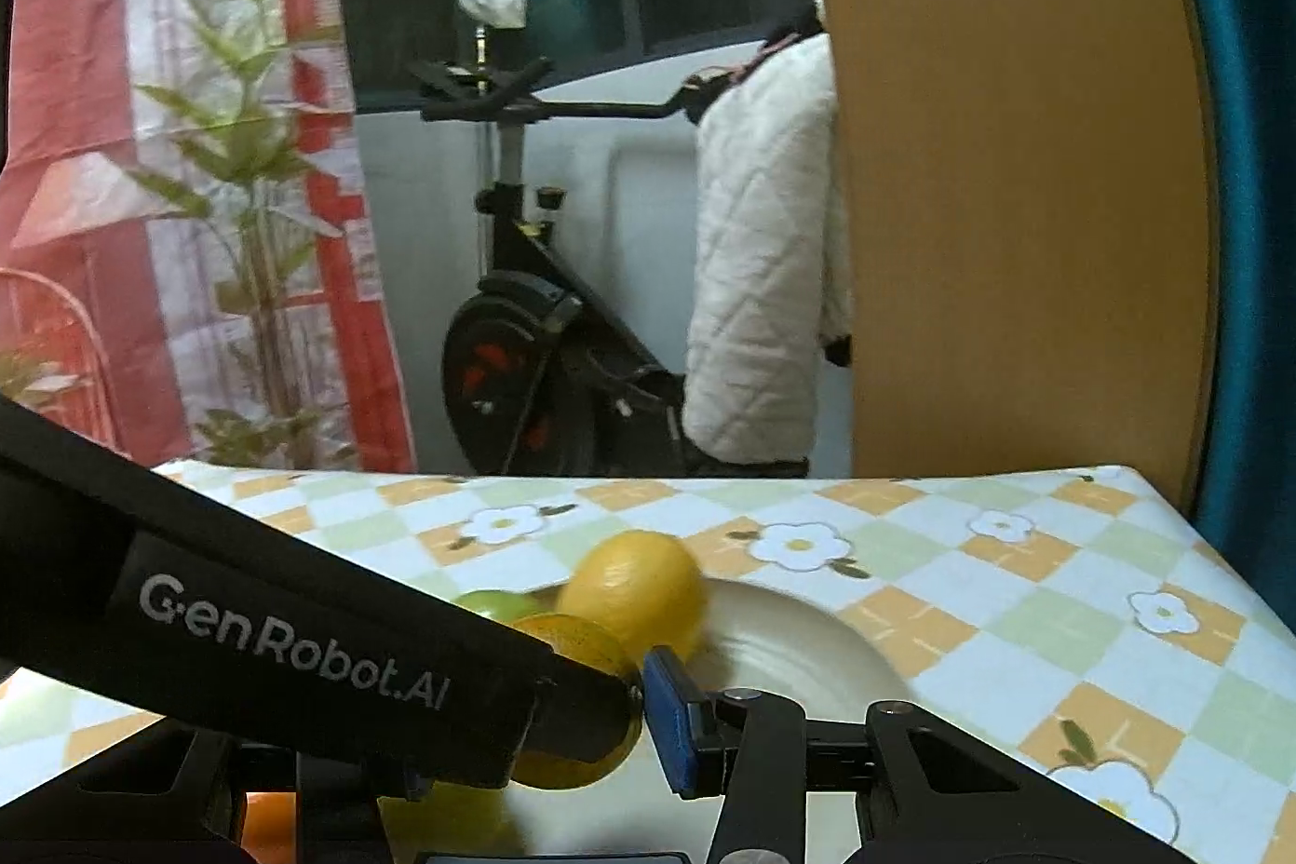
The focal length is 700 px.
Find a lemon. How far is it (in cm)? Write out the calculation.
Position in the image: (642, 587)
Endpoints: (588, 553), (701, 635)
Size in the image = √((701 - 588)² + (635 - 553)²) = 140 px
Actual size ≈ 5.2 cm
Depth = focal length × actual size / size in the image = 700 × 5.2 / 140 = 26.0 cm
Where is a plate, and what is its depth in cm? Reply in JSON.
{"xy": [772, 641], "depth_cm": 25.6}
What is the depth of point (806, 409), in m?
0.765
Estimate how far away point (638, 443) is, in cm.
120.3
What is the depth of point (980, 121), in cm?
37.9
